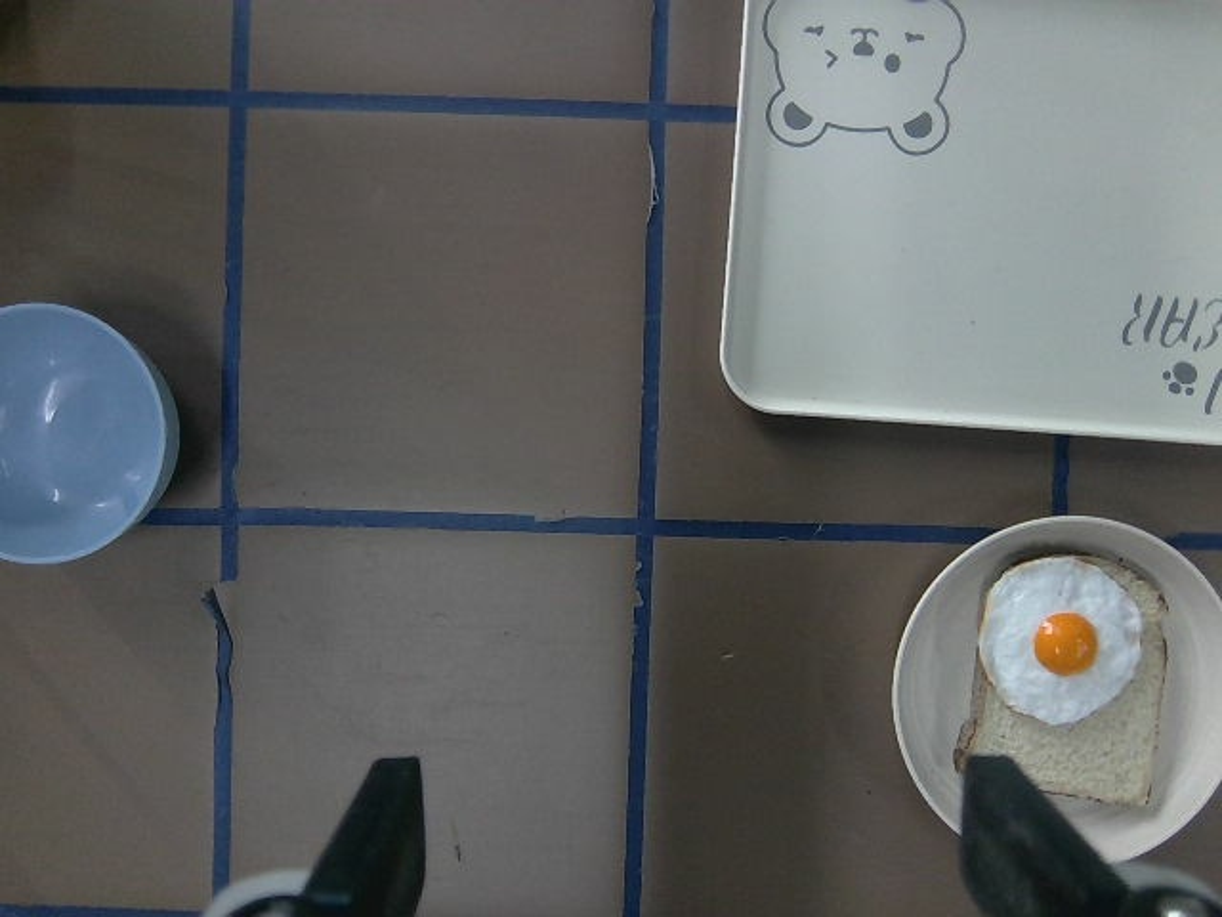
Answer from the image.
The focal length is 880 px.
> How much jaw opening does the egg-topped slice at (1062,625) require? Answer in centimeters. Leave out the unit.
9.1
